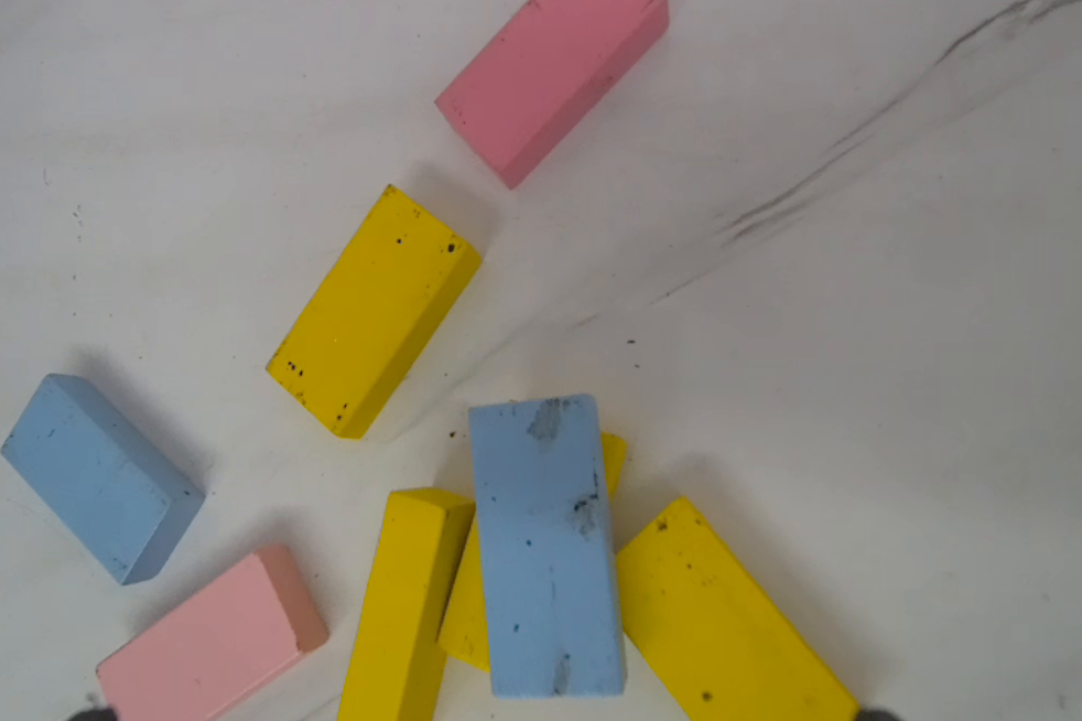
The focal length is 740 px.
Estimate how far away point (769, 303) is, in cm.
18.8
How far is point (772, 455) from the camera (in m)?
0.183
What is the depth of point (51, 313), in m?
0.249
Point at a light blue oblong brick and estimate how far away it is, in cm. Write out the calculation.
Location: (544, 541)
Edge pixels: (481, 555), (612, 544)
Apparent size = √((612 − 481)² + (555 − 544)²) = 131 px
Real size ≈ 3.0 cm
Distance from the camera = focal length × real size ÷ apparent size = 740 × 3.0 ÷ 131 = 16.9 cm
